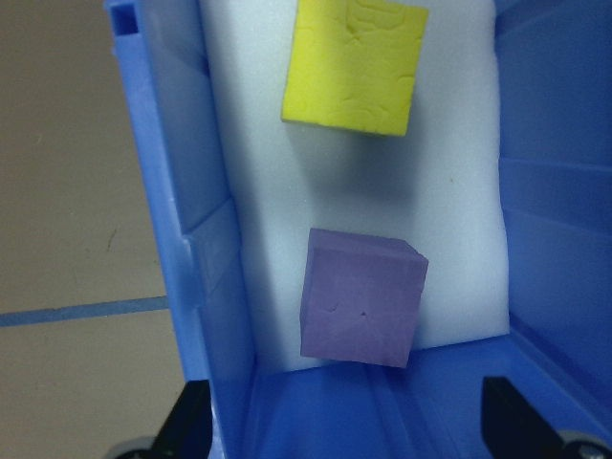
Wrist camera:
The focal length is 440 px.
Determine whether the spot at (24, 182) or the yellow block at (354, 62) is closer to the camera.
yellow block at (354, 62)
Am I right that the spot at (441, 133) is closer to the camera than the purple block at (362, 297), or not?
no
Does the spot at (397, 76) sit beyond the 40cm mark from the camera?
no
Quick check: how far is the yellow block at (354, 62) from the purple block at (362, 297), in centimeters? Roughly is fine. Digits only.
12
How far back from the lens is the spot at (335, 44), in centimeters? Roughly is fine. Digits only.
21
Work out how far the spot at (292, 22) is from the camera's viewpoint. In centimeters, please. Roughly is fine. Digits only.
26
